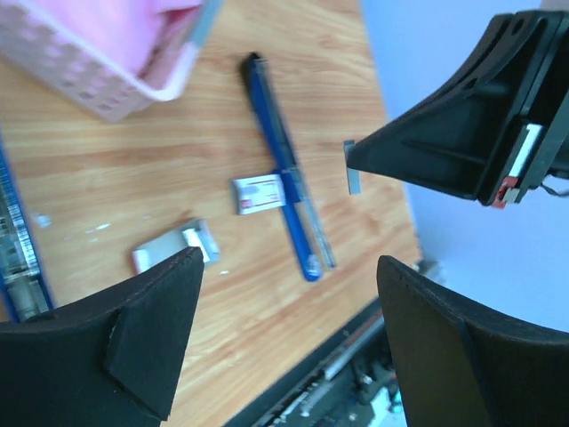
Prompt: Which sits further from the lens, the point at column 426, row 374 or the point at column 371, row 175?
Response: the point at column 371, row 175

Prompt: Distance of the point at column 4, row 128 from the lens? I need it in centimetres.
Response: 24.2 centimeters

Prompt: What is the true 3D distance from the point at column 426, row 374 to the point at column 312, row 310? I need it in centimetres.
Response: 36.6 centimeters

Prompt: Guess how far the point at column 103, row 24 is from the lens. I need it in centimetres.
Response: 25.8 centimeters

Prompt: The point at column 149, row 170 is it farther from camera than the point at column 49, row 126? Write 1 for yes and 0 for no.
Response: 1

